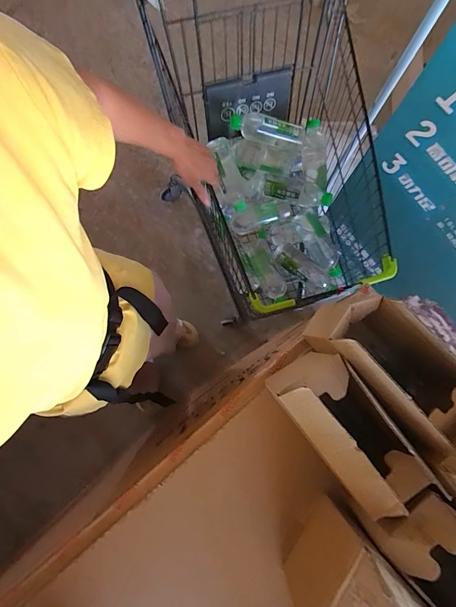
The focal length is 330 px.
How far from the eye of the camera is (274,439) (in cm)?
66.5

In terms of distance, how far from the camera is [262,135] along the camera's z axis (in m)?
0.822

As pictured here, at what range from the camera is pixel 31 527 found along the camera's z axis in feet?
3.401

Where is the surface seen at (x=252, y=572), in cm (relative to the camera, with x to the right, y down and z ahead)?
(4.2, 45.2, 56.1)

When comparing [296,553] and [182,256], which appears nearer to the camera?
[296,553]

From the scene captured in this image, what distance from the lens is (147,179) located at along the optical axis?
54.66 inches

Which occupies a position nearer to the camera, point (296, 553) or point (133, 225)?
point (296, 553)

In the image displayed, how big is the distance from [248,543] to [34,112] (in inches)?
27.34

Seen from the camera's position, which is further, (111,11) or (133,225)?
(111,11)

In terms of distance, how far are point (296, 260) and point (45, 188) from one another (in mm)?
711

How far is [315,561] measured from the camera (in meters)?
0.482

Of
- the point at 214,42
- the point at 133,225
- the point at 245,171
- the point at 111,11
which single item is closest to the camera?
the point at 214,42

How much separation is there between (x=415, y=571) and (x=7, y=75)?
574mm

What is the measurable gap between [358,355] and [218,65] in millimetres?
714

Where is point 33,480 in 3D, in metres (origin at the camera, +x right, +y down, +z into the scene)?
(-0.628, 0.574, 1.081)

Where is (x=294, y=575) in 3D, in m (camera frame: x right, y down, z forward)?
(0.097, 0.394, 0.483)

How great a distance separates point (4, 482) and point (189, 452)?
88.4 centimetres

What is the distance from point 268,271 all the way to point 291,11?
0.561 meters

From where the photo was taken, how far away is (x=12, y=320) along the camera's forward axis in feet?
0.741

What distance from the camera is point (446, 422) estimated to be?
16.33 inches

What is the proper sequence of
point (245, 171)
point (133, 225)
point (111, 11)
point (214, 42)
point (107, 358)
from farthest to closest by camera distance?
1. point (111, 11)
2. point (133, 225)
3. point (245, 171)
4. point (214, 42)
5. point (107, 358)

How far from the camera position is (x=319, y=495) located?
21.05 inches

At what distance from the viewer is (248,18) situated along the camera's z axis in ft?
2.305
